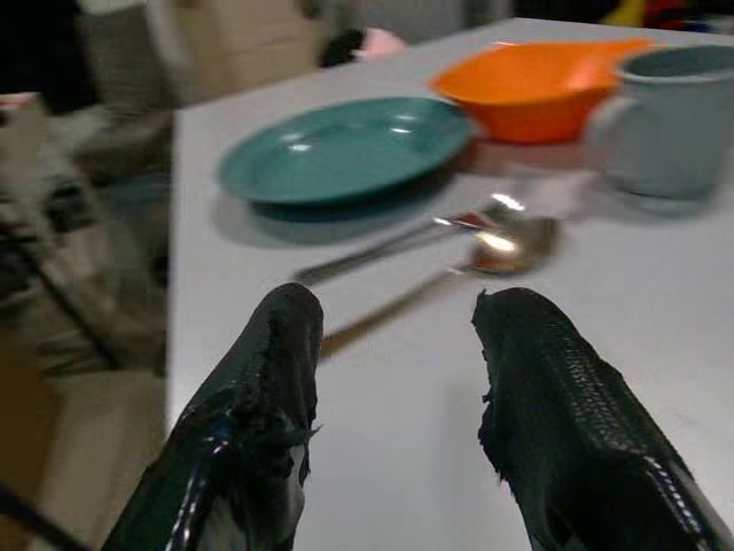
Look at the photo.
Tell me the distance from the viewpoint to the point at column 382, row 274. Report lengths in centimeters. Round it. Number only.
30

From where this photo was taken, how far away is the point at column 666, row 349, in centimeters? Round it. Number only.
21

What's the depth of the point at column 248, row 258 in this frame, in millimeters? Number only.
353

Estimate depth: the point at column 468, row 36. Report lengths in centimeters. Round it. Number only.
84

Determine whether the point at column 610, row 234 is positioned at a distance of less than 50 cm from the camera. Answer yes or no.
yes

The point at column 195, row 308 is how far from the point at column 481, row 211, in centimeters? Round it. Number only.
21

